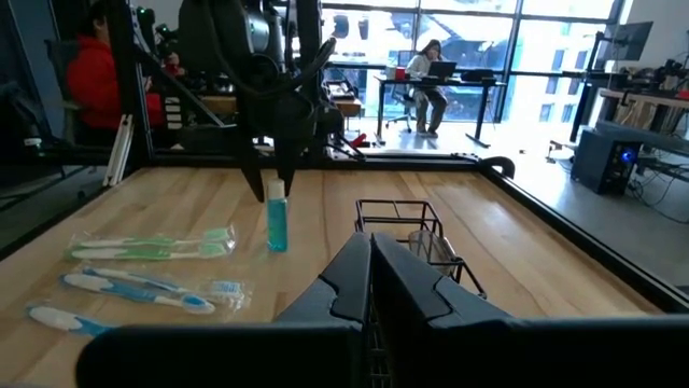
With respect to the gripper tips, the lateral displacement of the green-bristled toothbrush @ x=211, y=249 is 7.0 inches to the left.
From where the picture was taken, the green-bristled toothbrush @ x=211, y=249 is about 17.2 inches away.
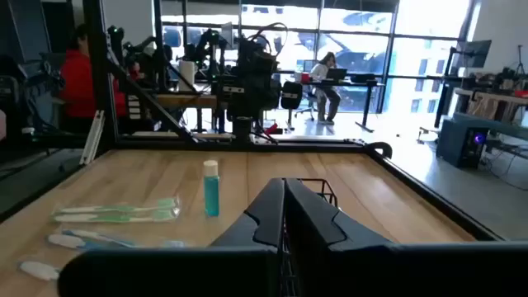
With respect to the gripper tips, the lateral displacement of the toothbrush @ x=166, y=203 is 7.2 inches to the left.
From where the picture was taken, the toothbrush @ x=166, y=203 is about 18.5 inches away.
